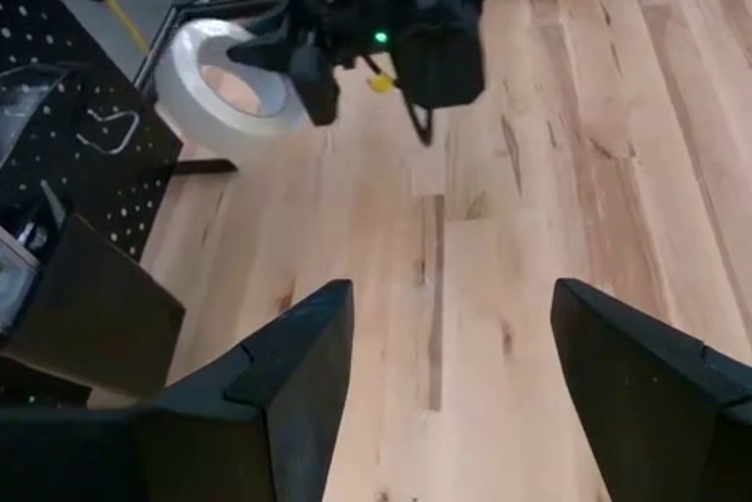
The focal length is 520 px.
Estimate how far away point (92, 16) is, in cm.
233.6
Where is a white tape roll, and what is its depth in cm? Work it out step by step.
Location: (222, 127)
Endpoints: (179, 28), (261, 141)
Span in pixels = √((261 - 179)² + (141 - 28)²) = 140 px
Real span ≈ 10.4 cm
Distance = focal length · real span / span in pixels = 520 · 10.4 / 140 = 38.6 cm
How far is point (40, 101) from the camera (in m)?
0.38
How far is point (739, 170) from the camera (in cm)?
45.0
